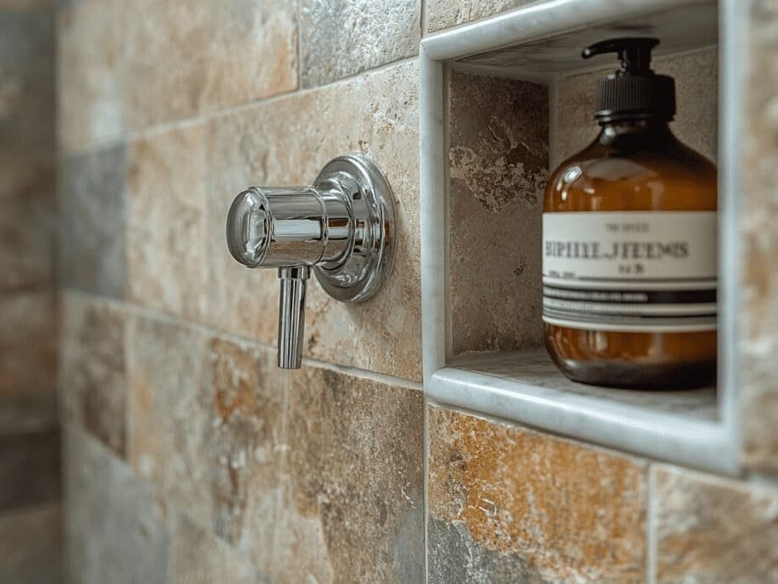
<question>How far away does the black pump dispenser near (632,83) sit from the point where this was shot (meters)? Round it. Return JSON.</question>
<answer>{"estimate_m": 0.59}</answer>
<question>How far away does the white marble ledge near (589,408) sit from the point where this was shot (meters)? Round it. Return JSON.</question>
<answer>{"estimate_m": 0.58}</answer>
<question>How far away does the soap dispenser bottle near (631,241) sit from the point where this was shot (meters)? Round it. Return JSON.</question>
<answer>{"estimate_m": 0.57}</answer>
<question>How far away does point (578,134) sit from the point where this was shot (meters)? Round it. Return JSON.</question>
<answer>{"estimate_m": 0.70}</answer>
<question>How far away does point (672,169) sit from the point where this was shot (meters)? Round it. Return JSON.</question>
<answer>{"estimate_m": 0.58}</answer>
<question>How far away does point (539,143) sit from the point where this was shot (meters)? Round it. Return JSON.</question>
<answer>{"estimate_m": 0.71}</answer>
